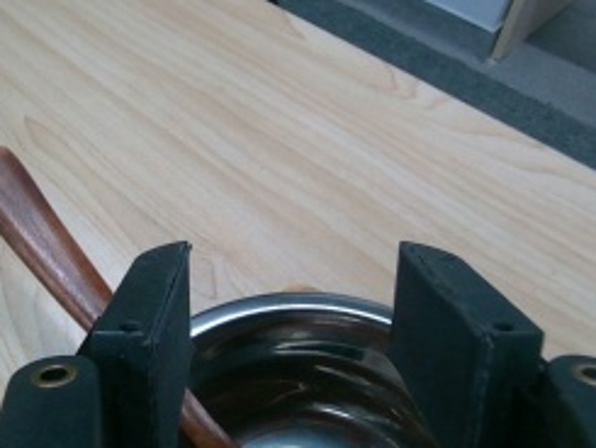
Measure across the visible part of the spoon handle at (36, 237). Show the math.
True span ~ 1.3 cm
Edges: (17, 252), (60, 220)
Span in the image = sqrt((60 - 17)**2 + (252 - 220)**2) = 54 px
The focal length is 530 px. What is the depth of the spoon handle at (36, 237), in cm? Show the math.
Depth = focal length * true span / span in the image = 530 * 1.3 / 54 = 12.8 cm
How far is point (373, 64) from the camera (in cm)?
31.8
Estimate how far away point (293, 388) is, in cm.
16.9
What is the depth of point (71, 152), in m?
0.27
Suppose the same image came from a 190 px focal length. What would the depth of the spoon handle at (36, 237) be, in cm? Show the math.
Depth = focal length * true span / span in the image = 190 * 1.3 / 54 = 4.6 cm
